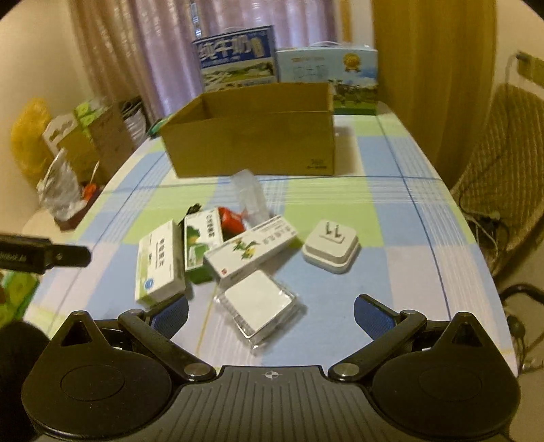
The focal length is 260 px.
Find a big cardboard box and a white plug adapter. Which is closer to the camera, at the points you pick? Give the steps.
Big cardboard box: pixel (278, 128), depth ≈ 40.4 cm
White plug adapter: pixel (331, 247), depth ≈ 31.0 cm
Depths: 31.0 < 40.4
Closer to the camera: white plug adapter
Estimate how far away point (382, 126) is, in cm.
58.3
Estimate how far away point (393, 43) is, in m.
0.568
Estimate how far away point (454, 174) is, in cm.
87.8
